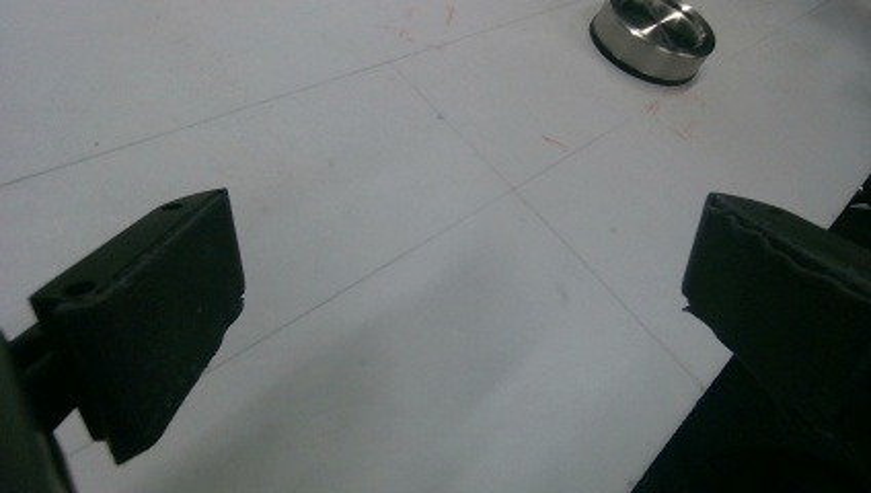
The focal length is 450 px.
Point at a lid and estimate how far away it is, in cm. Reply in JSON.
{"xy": [652, 35], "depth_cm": 25.9}
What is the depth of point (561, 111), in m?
0.232
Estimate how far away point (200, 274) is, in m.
0.071
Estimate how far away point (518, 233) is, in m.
0.184
